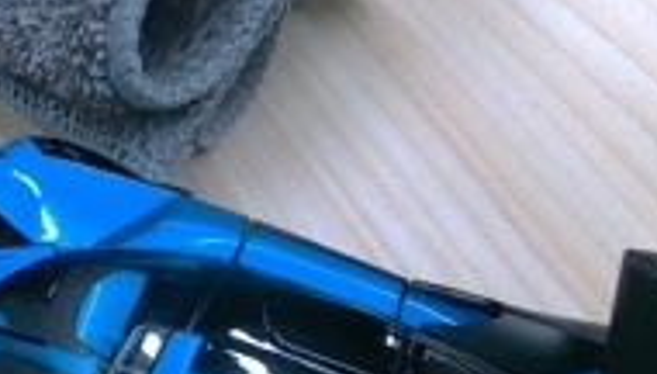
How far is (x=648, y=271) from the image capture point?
0.09 metres

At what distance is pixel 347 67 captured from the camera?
0.540ft

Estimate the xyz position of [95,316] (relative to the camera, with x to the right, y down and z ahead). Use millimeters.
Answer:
(-29, 16, 91)

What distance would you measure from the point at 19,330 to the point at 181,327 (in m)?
0.02

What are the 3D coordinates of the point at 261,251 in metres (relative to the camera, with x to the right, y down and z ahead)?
(-0.010, 0.009, 0.104)

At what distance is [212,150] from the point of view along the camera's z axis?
147mm

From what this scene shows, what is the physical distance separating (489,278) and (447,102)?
0.134 ft

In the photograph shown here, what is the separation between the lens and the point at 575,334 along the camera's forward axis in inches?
3.72

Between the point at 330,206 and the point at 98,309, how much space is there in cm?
6.0

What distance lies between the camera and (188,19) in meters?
0.13

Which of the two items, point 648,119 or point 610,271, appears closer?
point 610,271

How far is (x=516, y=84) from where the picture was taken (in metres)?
0.17

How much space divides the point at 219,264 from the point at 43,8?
0.06 meters

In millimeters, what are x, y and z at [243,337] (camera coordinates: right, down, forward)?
(-10, 18, 88)

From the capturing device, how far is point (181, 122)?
134mm

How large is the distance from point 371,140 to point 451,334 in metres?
0.07

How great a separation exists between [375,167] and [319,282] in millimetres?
51

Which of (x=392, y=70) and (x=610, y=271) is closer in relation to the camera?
(x=610, y=271)

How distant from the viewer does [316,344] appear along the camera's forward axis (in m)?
0.10

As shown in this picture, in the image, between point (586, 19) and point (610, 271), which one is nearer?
point (610, 271)

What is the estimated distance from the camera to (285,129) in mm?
152
